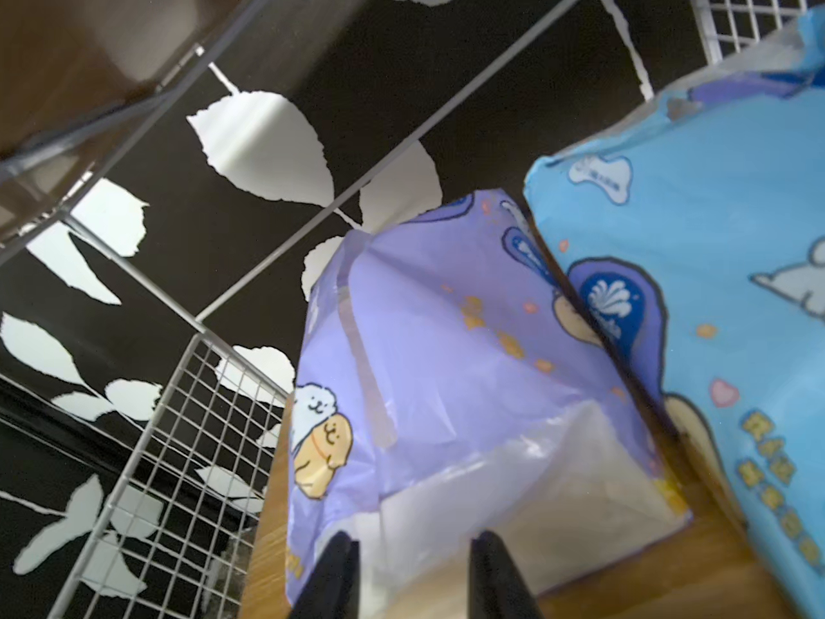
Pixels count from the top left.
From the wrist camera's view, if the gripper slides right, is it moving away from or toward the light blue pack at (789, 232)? Toward
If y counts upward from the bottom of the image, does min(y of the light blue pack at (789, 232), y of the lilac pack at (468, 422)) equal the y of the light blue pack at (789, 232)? No
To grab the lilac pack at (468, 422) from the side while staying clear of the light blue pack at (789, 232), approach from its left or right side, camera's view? Left
